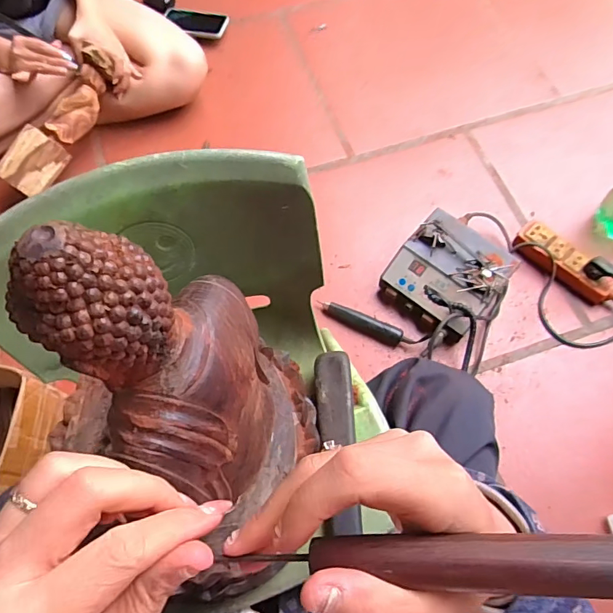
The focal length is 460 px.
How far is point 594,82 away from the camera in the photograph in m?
1.002

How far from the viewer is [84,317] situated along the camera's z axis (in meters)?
0.169

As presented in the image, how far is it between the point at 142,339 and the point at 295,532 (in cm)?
9.4

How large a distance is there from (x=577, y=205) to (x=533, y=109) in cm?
23.7

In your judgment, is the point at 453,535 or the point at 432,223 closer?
the point at 453,535

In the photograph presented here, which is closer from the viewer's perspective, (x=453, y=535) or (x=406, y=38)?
(x=453, y=535)

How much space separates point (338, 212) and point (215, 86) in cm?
43.2

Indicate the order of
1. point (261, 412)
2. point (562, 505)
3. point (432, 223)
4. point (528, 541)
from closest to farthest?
point (528, 541), point (261, 412), point (562, 505), point (432, 223)

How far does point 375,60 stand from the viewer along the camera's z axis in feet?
3.507

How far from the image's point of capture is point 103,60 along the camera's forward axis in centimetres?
88.5

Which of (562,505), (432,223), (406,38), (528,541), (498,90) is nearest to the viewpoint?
(528,541)

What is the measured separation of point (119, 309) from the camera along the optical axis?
174 mm

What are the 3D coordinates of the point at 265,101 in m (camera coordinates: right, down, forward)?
(-0.088, -0.442, 1.040)

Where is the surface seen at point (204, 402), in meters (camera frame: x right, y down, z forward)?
(-0.049, 0.047, 0.223)

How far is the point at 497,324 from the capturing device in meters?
0.795

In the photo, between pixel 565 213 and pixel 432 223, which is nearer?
pixel 432 223

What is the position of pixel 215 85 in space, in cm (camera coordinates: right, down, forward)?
(-19.7, -48.1, 105.3)

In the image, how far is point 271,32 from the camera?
111.7cm

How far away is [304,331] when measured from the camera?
53.6 cm

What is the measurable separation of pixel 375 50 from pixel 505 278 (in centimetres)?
65.3

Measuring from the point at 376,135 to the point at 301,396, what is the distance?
0.735 meters

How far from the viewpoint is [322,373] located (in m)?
0.496
